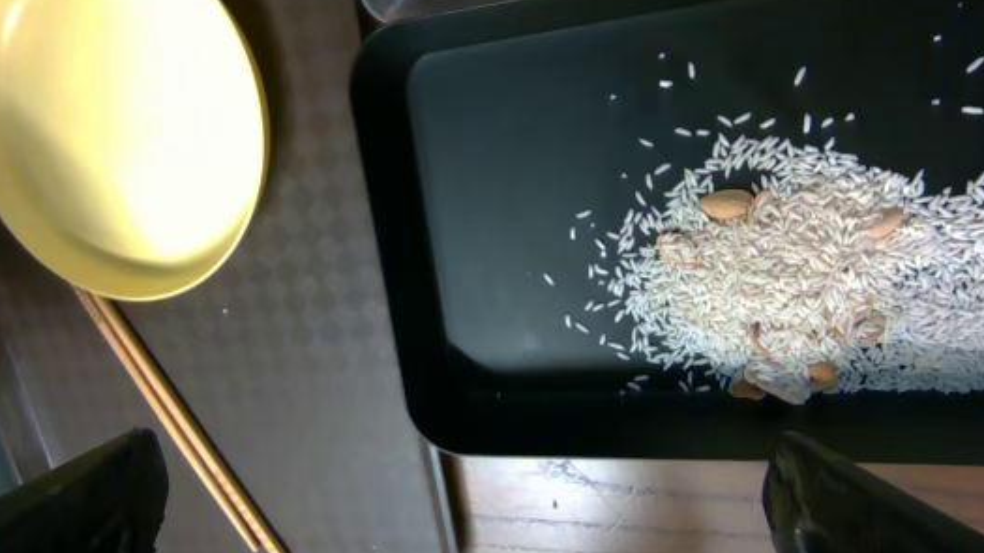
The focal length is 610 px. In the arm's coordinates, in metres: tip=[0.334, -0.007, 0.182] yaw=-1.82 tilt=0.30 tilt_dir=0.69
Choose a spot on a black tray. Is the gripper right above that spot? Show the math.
Black tray: at (497, 135)
Spot straight below the gripper: (563, 236)
Gap right in the image ≈ -0.032 m
Gap up in the image ≈ 0.044 m
Image right, in the arm's axes = (cos(yaw), sin(yaw)) = (cos(-1.82), sin(-1.82)) = (-0.247, -0.969)
Image up, in the arm's axes = (-sin(yaw), cos(yaw)) = (0.969, -0.247)
Move = gap right × image right + gap up × image up = -0.032 × (-0.247, -0.969) + 0.044 × (0.969, -0.247) = (0.051, 0.020) m
Goal = tip + move = (0.334, -0.007) + (0.051, 0.020) = (0.385, 0.013) m
Length of the move = √(0.051² + 0.020²) = 0.055 m
Lined up (within 0.02 m)? 0.055 ≥ 0.02, so no
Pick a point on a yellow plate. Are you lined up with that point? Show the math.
Yellow plate: at (111, 107)
Spot straight below the gripper: (563, 236)
Gap right in the image ≈ -0.236 m
Gap up in the image ≈ 0.055 m
Image right, in the arm's axes = (cos(yaw), sin(yaw)) = (cos(-1.82), sin(-1.82)) = (-0.247, -0.969)
Image up, in the arm's axes = (-sin(yaw), cos(yaw)) = (0.969, -0.247)
Move = gap right × image right + gap up × image up = -0.236 × (-0.247, -0.969) + 0.055 × (0.969, -0.247) = (0.112, 0.215) m
Goal = tip + move = (0.334, -0.007) + (0.112, 0.215) = (0.446, 0.208) m
Length of the move = √(0.112² + 0.215²) = 0.242 m
Lined up (within 0.02 m)? 0.242 ≥ 0.02, so no
